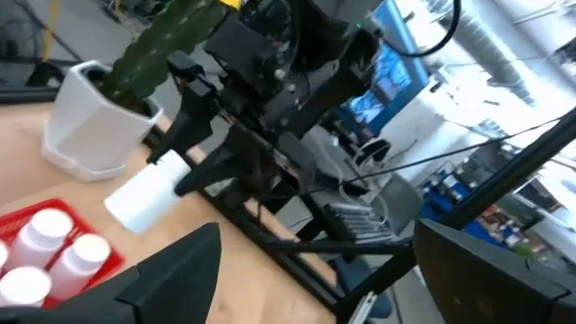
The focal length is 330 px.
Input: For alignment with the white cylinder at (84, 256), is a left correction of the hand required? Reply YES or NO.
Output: YES
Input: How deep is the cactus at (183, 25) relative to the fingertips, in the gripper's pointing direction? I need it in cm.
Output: about 38.8 centimetres
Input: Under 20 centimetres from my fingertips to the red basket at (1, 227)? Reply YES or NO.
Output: NO
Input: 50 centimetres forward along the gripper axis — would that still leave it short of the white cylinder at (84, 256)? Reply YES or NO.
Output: NO
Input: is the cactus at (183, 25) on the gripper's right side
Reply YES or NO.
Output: NO
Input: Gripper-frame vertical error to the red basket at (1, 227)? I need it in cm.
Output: down 10.8 centimetres
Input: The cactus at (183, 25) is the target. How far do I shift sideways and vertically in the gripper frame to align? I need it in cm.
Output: left 15.1 centimetres; up 9.4 centimetres
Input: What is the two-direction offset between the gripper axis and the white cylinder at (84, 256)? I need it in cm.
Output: left 22.0 centimetres; down 14.1 centimetres
